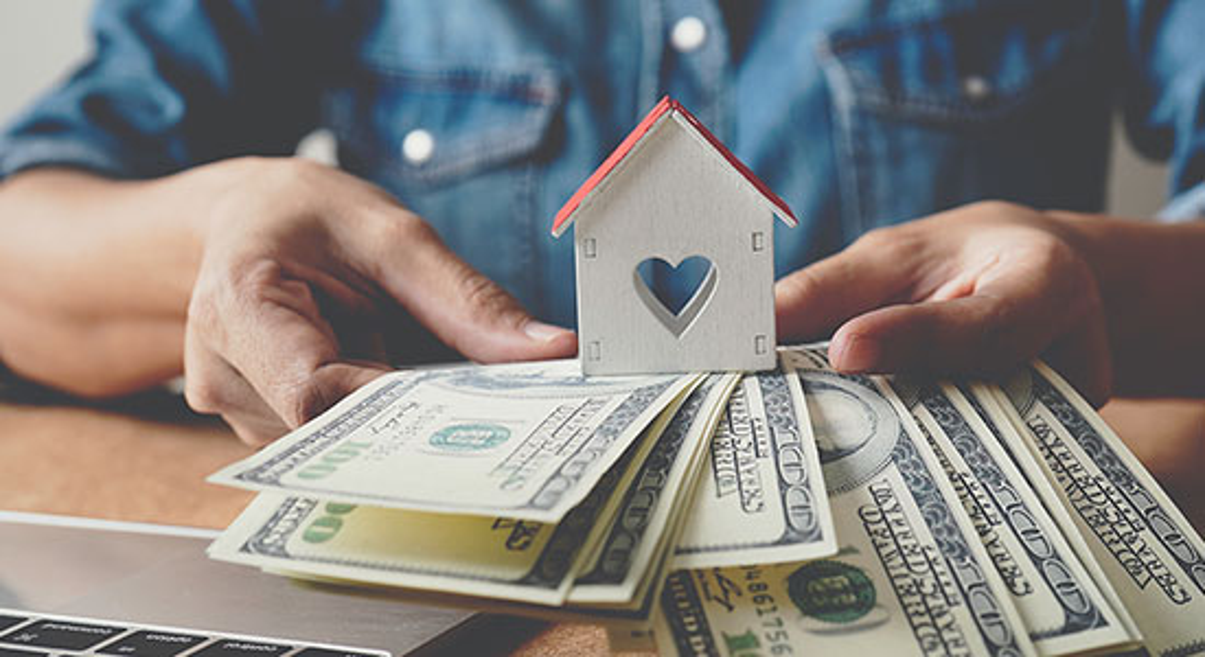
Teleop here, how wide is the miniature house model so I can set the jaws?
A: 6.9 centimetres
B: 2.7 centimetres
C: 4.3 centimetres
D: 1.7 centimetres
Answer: A
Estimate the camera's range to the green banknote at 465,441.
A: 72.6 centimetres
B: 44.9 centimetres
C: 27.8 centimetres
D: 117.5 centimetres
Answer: B
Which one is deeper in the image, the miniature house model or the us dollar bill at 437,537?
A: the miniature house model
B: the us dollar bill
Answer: A
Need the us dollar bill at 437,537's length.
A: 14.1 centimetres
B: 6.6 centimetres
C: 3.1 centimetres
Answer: A
